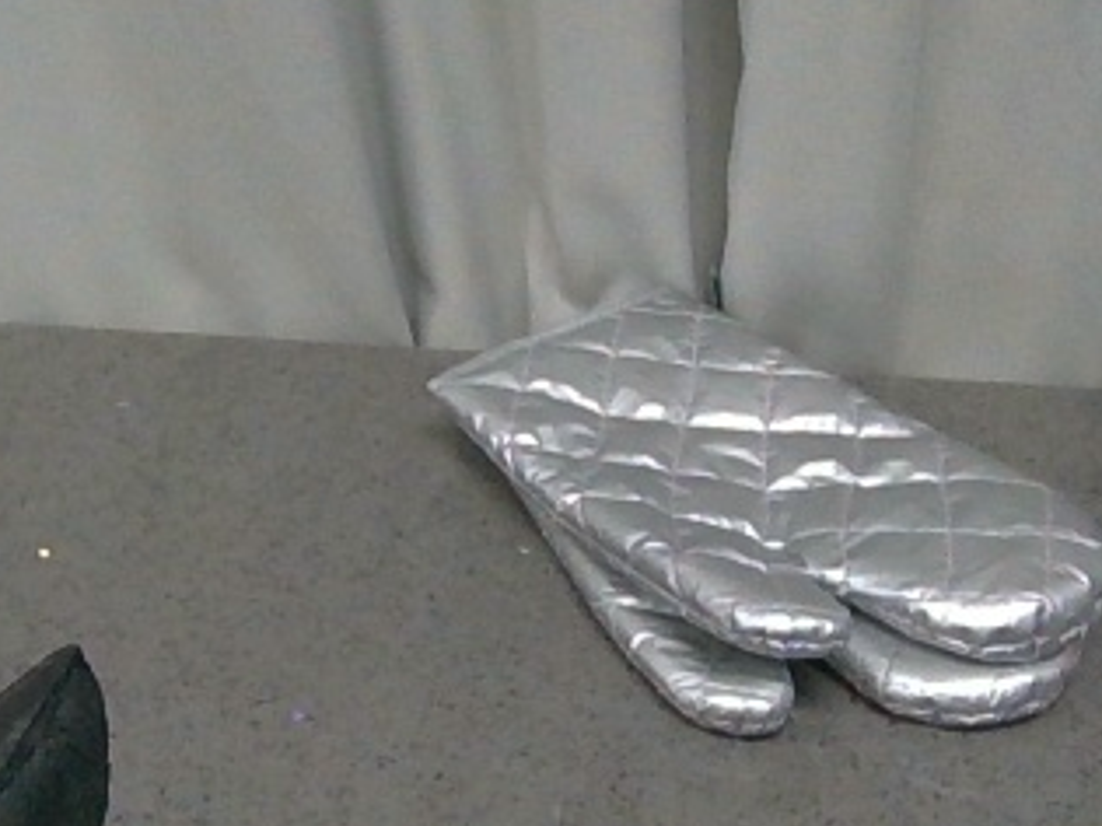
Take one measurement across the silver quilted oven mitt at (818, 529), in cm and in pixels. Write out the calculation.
True span ≈ 26.9 cm
Edges: (490, 355), (1067, 662)
Span in the image = √((1067 - 490)² + (662 - 355)²) = 654 px
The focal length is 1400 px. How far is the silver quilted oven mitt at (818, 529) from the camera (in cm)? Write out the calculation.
Depth = focal length × true span / span in the image = 1400 × 26.9 / 654 = 57.6 cm
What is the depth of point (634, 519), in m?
0.524
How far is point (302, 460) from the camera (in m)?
0.620
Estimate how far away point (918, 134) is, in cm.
62.7
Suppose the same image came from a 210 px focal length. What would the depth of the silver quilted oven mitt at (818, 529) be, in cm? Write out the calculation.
Depth = focal length × true span / span in the image = 210 × 26.9 / 654 = 8.6 cm
